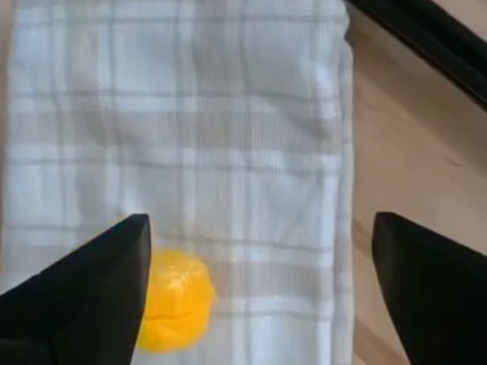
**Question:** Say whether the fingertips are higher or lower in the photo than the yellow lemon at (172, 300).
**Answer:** In the photo, the fingertips appear higher than the yellow lemon at (172, 300).

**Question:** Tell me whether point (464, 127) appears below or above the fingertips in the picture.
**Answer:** Point (464, 127) appears above the fingertips in the picture.

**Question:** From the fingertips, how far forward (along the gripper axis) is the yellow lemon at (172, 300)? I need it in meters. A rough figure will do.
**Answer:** The approach depth from the fingertips to the yellow lemon at (172, 300) is about 0.08 meters.

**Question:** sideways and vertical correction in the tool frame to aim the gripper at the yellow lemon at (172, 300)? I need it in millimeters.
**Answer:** In gripper coordinates, pointing the fingers straight at the yellow lemon at (172, 300) calls for a shift of 34 millimeters to the left and 81 millimeters down.

